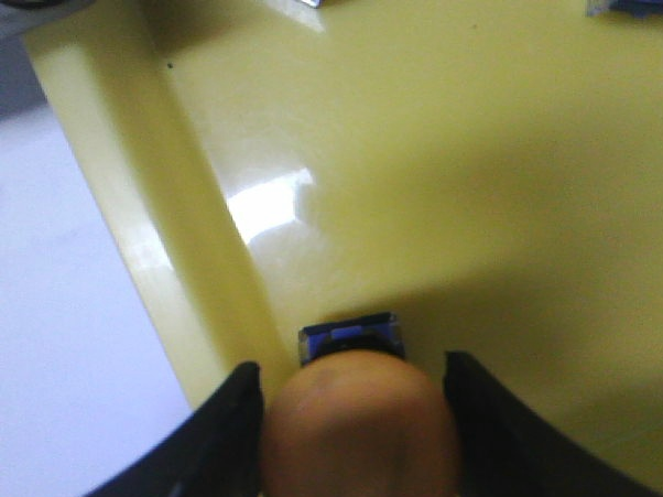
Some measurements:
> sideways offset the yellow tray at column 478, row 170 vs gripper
right by 0.036 m
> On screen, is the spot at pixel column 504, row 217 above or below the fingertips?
above
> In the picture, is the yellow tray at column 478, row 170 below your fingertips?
no
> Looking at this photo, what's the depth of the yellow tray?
about 0.167 m
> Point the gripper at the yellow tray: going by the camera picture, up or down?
up
